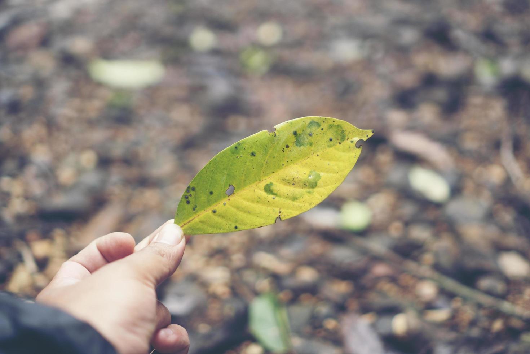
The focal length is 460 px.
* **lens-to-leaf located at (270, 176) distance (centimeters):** 28.6
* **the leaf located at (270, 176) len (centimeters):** 13.5
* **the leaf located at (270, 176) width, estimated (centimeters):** 5.6
